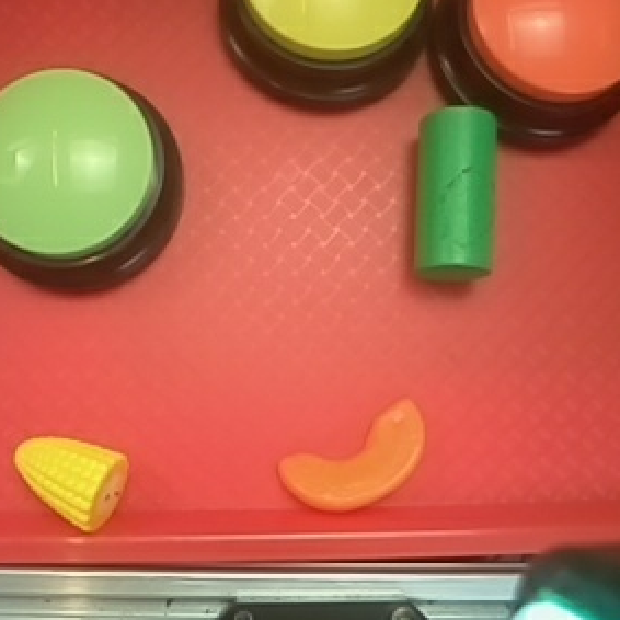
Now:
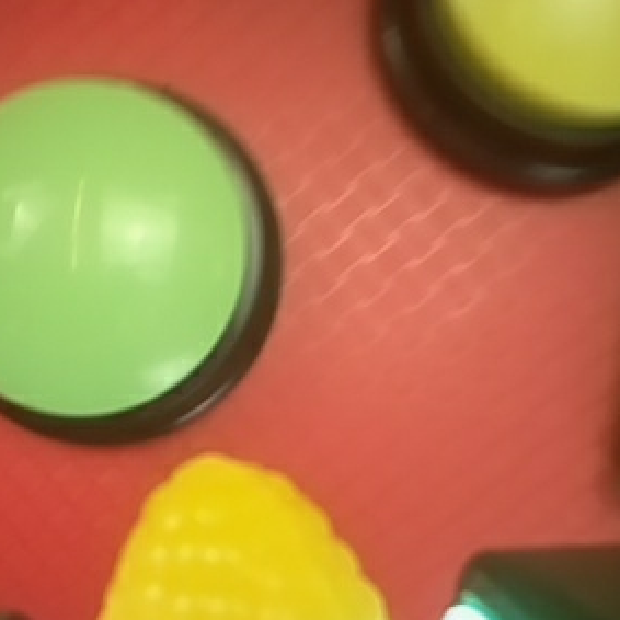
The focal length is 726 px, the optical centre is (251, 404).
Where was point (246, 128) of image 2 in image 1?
[152, 95]
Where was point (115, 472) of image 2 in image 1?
[94, 311]
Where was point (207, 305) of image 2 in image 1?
[134, 179]
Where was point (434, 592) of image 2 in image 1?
[305, 361]
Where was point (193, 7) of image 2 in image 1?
[112, 30]
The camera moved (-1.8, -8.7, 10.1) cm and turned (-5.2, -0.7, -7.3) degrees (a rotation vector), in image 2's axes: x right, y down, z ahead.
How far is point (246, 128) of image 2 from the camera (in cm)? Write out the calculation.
Match in image 1: (152, 95)
Lens distortion: small
With the camera's turn undone = (152, 95) rotated by (5.2, 0.7, 7.3) degrees = (203, 4)
Disparity in y = 4 - 128 = -124 px
Pixels from centre = 4 - 404 = -400 px
Depth = (focal length * move down - pixels from centre * move ahead) / disparity = (726 * (-8.7) - (-400) * 10.1) / (-124) = (-6316.2 - (-4040)) / (-124) = -2276.2 / (-124) = 18.4 cm
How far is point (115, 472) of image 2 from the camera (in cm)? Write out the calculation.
Match in image 1: (94, 311)
Lens distortion: small
With the camera's turn undone = (94, 311) rotated by (5.2, 0.7, 7.3) degrees = (118, 224)
Disparity in y = 224 - 472 = -248 px
Pixels from centre = 224 - 404 = -180 px
Depth = (focal length * move down - pixels from centre * move ahead) / disparity = (726 * (-8.7) - (-180) * 10.1) / (-248) = (-6316.2 - (-1818)) / (-248) = -4498.2 / (-248) = 18.1 cm
